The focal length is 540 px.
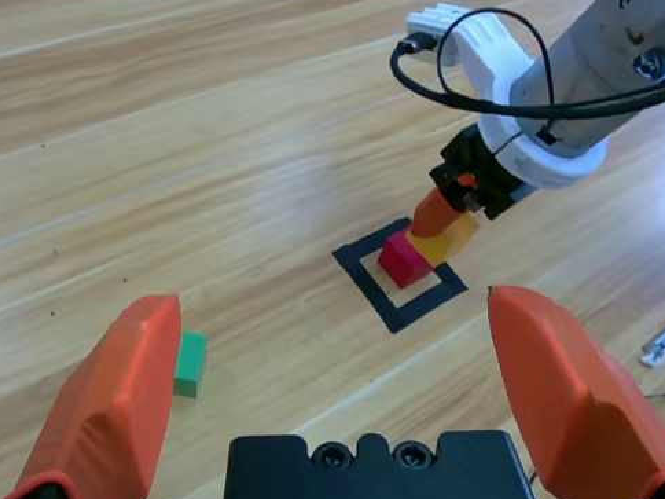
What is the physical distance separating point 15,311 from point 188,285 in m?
0.15

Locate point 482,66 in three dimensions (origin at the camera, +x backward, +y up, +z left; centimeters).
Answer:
(-37.9, 12.4, -10.2)

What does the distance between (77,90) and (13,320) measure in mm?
287

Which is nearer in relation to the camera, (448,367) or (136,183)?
(448,367)

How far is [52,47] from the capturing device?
628mm

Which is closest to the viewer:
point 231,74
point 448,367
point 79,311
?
point 79,311

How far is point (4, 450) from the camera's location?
384 mm

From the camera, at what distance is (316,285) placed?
20.51 inches

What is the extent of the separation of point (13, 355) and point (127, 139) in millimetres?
257

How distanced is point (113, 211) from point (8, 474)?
25.2 cm

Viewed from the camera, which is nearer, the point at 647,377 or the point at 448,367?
the point at 448,367

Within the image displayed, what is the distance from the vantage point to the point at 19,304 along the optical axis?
0.45 m

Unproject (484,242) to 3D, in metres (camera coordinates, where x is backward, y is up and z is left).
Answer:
(-0.592, 0.007, -0.162)

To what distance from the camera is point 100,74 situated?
2.029 ft

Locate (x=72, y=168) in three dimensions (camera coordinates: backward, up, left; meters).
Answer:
(-0.538, 0.083, 0.264)

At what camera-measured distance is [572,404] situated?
0.10 metres

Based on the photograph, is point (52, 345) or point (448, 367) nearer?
point (52, 345)

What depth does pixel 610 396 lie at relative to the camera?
0.311 feet

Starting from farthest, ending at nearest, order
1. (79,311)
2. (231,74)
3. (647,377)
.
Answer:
(231,74) → (647,377) → (79,311)

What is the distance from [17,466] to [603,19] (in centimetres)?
48.4

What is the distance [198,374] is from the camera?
41.4cm

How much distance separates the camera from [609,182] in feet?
2.25

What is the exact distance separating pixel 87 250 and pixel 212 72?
28.4cm
